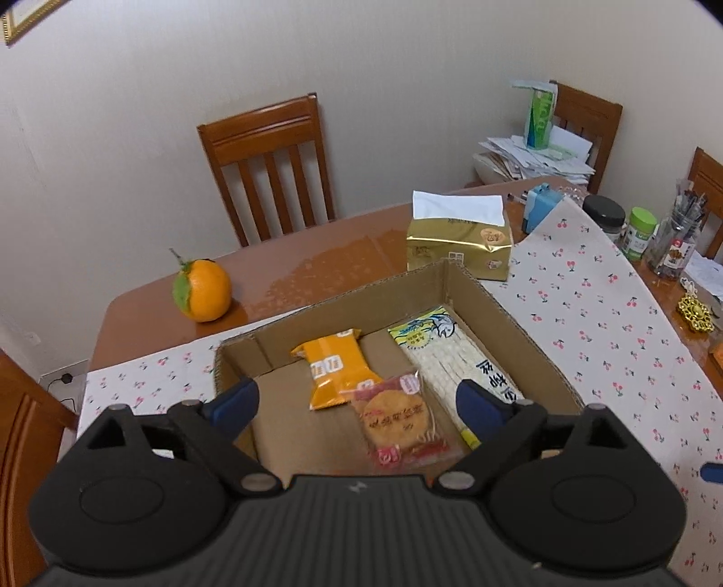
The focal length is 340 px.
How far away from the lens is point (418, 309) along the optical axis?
354 mm

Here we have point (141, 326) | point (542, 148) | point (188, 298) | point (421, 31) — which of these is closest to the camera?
point (188, 298)

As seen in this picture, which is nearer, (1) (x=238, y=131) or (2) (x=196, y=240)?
(1) (x=238, y=131)

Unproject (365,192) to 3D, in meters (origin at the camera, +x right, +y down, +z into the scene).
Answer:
(0.028, -0.415, 1.204)

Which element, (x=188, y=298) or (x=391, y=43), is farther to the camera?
(x=391, y=43)

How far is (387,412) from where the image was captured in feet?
0.831

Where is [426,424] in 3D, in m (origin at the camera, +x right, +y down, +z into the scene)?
(0.053, 0.093, 0.244)

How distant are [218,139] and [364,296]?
841 millimetres

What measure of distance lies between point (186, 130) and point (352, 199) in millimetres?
645

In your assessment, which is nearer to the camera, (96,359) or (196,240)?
(96,359)

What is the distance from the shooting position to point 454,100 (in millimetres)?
1037

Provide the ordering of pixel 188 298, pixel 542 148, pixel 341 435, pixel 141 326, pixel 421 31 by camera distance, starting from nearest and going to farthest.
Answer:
pixel 341 435 < pixel 188 298 < pixel 141 326 < pixel 421 31 < pixel 542 148

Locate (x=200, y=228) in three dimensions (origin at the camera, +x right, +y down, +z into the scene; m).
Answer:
(-0.564, -0.269, 1.092)

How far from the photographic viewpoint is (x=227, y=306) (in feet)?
1.340

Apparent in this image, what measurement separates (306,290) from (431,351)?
0.197 m

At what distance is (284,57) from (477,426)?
3.542 ft

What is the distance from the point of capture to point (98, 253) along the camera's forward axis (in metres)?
0.986

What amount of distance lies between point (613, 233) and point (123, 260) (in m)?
1.428

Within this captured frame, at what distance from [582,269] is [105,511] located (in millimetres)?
504

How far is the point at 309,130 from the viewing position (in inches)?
36.79

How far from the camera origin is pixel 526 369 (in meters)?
0.254

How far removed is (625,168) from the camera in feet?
2.860

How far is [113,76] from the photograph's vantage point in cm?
63.0
